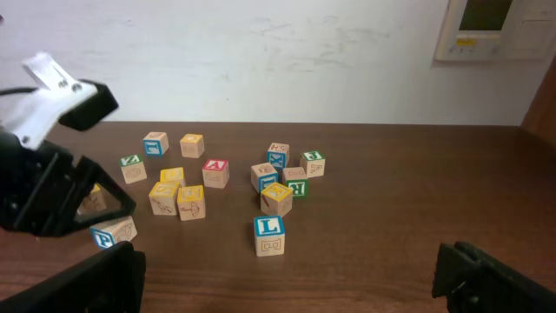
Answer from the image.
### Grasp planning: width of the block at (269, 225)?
~1.2 in

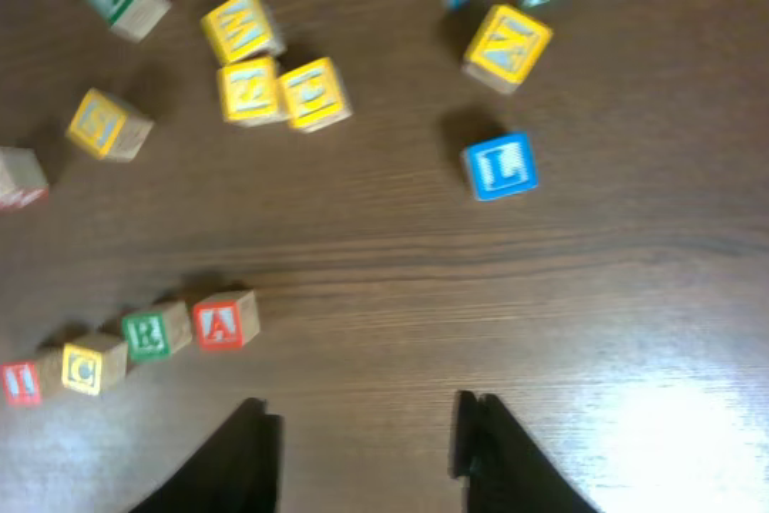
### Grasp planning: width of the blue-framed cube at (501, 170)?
~1.4 in

